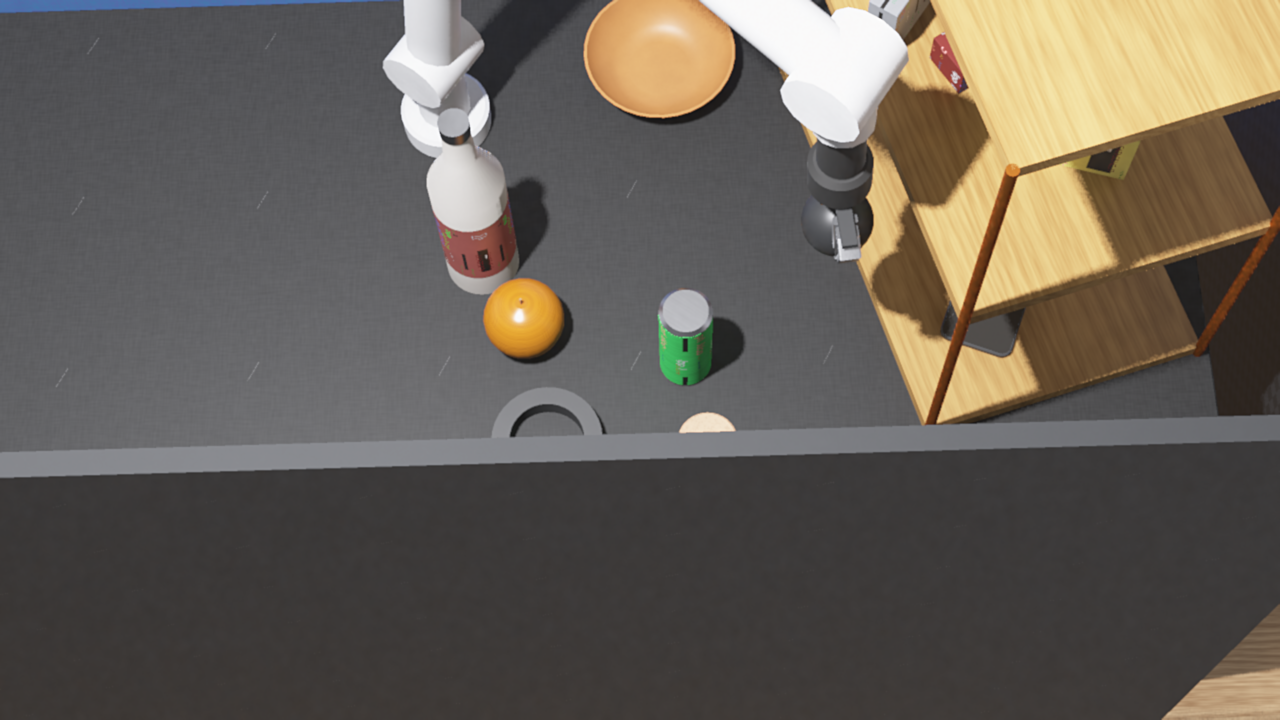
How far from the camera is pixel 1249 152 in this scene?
7.594 feet

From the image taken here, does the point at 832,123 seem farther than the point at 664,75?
No

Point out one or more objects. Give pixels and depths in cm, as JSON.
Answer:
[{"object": "bottle", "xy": [471, 209], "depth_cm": 194.3}]

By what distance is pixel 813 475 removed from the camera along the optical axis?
1.527 metres

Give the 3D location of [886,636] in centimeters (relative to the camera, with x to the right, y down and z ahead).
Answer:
(24.3, 27.2, 198.1)

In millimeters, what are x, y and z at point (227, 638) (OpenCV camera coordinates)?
(-396, 267, 1928)

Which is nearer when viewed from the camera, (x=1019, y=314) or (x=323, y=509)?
(x=323, y=509)

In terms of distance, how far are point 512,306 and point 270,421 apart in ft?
0.919

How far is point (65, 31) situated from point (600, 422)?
76.6 cm

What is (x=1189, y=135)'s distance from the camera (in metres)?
1.839

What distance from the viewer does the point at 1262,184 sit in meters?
2.269

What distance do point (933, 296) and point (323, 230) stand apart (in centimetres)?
65.1

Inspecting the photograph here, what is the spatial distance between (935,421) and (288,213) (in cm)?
72.5

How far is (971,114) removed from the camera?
6.076 feet

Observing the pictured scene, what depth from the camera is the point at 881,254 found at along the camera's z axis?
2.110 m

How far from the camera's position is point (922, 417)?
2041 millimetres

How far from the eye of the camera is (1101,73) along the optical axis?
1543mm

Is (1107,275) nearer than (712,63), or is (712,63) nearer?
(1107,275)
